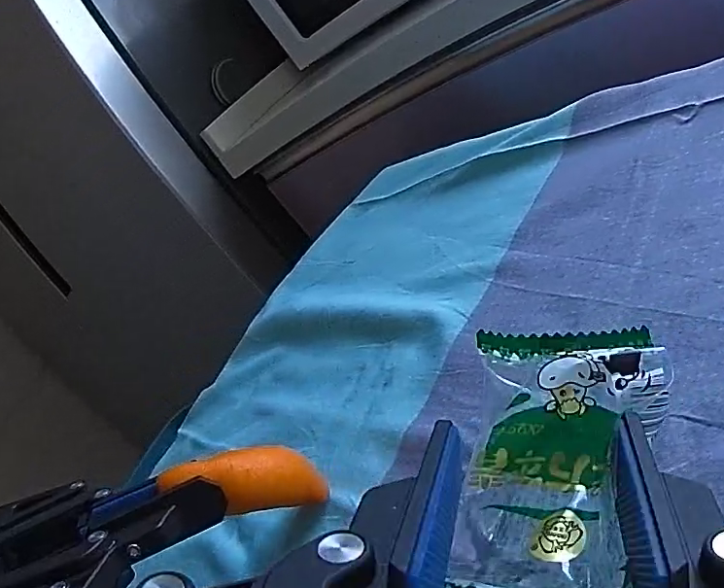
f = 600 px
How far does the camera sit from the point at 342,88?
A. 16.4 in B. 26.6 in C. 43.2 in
B. 26.6 in
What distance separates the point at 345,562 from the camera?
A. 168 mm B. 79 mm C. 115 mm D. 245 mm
B. 79 mm
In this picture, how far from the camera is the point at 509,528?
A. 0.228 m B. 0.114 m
B. 0.114 m
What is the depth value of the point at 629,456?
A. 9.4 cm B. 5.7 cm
A. 9.4 cm
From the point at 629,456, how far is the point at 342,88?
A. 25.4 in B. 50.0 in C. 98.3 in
A. 25.4 in
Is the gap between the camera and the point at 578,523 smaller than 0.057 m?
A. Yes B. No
B. No
